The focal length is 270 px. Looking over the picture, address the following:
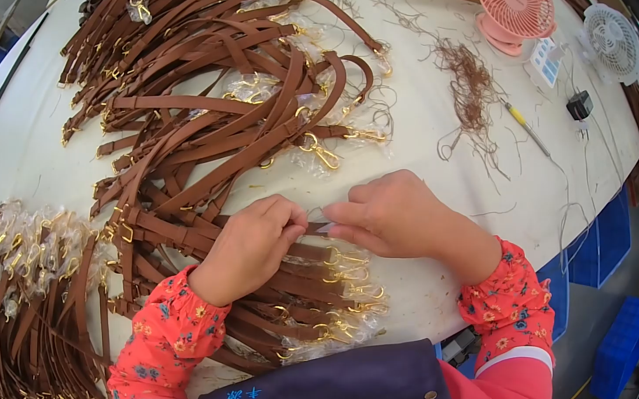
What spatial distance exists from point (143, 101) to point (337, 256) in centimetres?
32.8

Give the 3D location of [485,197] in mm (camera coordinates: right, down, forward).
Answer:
(233, -8, 322)

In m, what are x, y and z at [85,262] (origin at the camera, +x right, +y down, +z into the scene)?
(-0.329, 0.084, 0.263)

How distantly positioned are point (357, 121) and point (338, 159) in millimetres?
57

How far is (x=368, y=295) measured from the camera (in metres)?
0.30

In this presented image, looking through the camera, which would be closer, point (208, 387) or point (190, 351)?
point (190, 351)

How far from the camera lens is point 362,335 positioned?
27.7cm

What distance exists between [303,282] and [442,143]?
255 mm

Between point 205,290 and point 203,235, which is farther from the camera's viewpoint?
point 203,235

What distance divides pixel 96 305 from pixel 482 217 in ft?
1.93

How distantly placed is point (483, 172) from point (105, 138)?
1.875 feet

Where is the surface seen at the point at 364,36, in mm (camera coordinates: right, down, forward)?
(71, -233, 329)

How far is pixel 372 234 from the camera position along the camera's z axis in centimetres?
26.2

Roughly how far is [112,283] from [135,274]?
7.3 centimetres

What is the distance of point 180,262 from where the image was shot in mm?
308

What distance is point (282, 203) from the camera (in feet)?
0.89

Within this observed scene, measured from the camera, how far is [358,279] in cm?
30.1

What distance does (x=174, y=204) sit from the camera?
28.3cm

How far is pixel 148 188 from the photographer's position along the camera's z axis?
305 millimetres

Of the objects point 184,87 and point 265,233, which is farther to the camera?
point 184,87

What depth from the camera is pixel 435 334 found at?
0.31 m
